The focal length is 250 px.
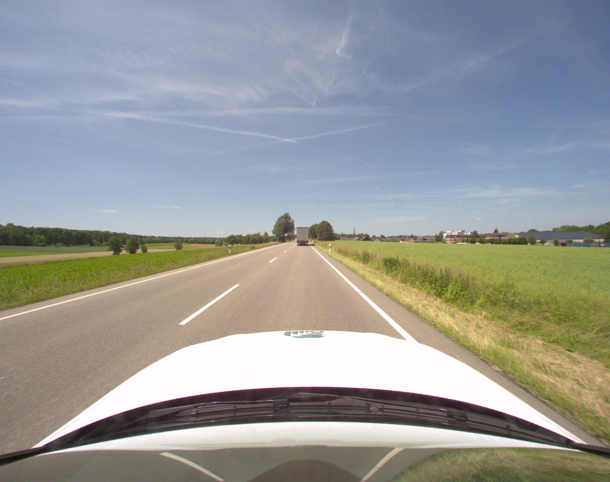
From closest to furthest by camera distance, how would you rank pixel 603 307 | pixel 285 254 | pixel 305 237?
pixel 603 307
pixel 285 254
pixel 305 237

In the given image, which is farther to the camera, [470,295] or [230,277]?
[230,277]

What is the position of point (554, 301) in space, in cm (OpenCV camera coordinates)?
(639, 153, 646)

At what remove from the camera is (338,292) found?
7003mm

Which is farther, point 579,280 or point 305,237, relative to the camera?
point 305,237

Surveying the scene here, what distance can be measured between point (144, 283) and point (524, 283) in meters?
12.7

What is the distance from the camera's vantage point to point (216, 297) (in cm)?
666

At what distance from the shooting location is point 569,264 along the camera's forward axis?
1319cm

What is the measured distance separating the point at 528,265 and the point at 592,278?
454 centimetres

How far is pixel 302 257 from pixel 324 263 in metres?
4.60

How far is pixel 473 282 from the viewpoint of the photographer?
857 cm

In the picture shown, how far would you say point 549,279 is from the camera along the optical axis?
8.44 m

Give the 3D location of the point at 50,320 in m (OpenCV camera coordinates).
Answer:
(-5.04, 1.55, 4.79)

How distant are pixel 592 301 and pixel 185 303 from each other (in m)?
9.59

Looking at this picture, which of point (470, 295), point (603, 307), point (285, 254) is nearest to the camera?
point (603, 307)

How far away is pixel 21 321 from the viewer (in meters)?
4.66

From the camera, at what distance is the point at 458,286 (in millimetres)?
7383

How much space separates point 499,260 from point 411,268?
893 cm

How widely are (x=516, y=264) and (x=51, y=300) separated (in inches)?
719

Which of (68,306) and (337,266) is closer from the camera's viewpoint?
(68,306)

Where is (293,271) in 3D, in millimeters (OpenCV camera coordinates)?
(-545, 1422, 11447)

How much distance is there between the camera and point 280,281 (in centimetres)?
901

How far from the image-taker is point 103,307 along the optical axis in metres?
5.67
